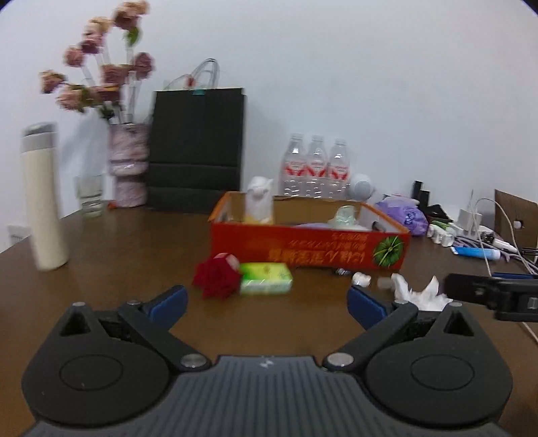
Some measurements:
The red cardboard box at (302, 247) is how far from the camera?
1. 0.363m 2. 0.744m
1
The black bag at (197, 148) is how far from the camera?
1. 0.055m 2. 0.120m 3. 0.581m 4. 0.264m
3
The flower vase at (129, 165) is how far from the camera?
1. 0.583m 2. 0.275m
1
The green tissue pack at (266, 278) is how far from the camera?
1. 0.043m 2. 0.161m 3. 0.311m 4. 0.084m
3
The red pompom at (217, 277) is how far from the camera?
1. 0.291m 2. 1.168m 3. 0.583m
1
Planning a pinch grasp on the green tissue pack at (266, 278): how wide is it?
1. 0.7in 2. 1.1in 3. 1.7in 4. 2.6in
4
